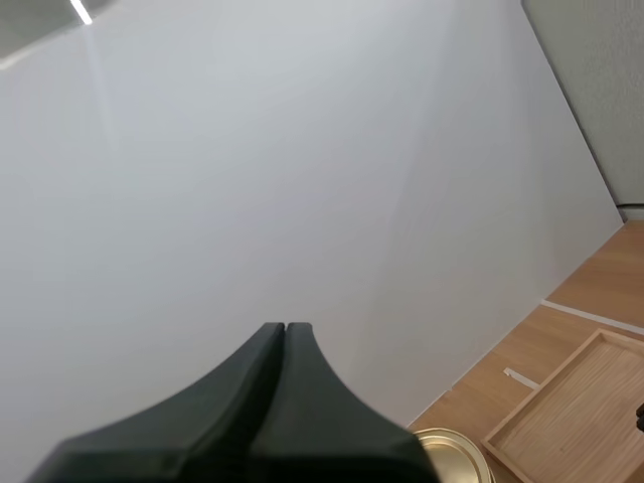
The spot at column 602, row 376 or the spot at column 453, row 392, which one's closer?
(A) the spot at column 453, row 392
(B) the spot at column 602, row 376
(B)
How far from the camera would you say the spot at column 629, row 256 is?
(A) 135.9 centimetres
(B) 72.0 centimetres
(B)
For this image, determine the depth of the spot at column 204, row 93.
(A) 28.4 centimetres
(B) 104.4 centimetres
(C) 14.8 centimetres
(D) 54.4 centimetres
(D)
Let me know how far beyond the spot at column 160, row 130 the spot at column 401, row 156 sits along the viewing direction.
(A) 6.6 centimetres
(B) 11.5 centimetres
(C) 20.1 centimetres
(B)
